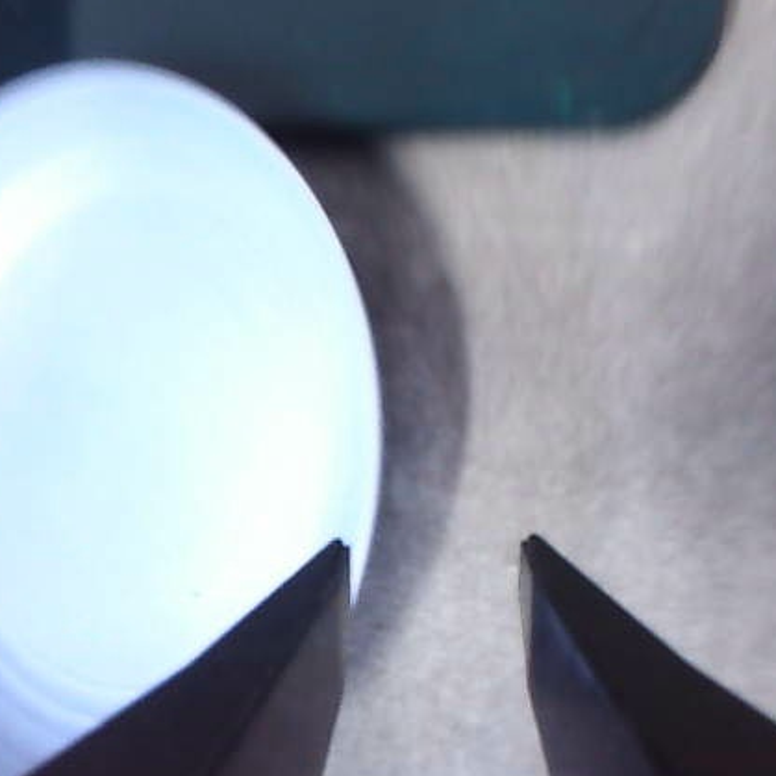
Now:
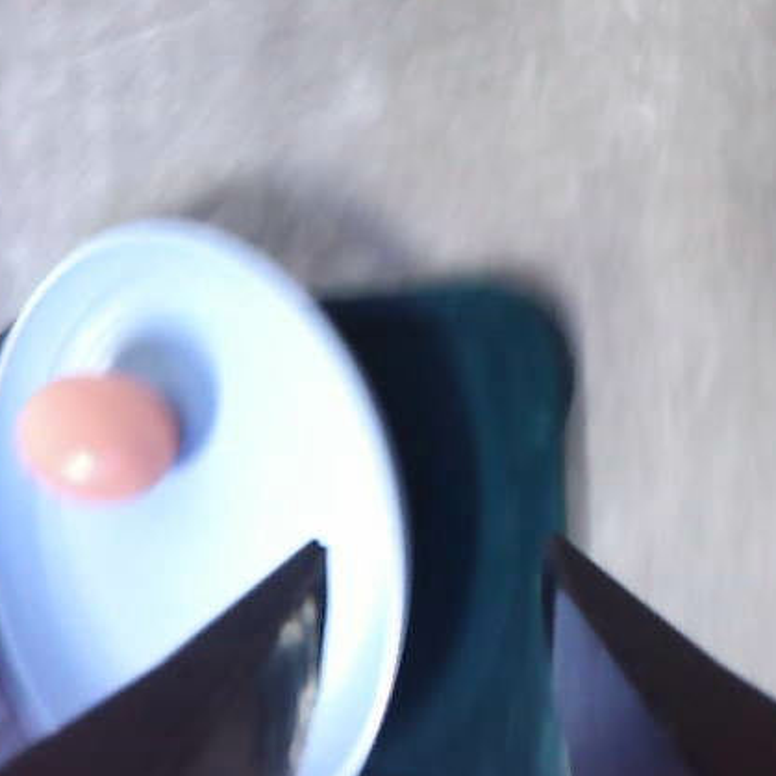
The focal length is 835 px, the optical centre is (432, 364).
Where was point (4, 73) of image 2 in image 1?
out of view
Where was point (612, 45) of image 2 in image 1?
out of view
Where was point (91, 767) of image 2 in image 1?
on the gripper
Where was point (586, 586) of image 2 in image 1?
on the gripper
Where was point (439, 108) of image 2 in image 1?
out of view
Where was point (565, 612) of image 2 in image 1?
on the gripper
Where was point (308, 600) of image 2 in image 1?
on the gripper
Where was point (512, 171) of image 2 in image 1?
out of view
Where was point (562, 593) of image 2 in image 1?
on the gripper
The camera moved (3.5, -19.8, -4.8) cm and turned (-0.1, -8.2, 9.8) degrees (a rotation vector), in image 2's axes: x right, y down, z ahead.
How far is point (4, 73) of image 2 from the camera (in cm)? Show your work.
Match in image 1: out of view, so can't triangulate
Depth by eye: about 36.3 cm
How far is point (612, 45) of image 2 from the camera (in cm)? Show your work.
Match in image 1: out of view, so can't triangulate
Depth by eye: about 20.8 cm
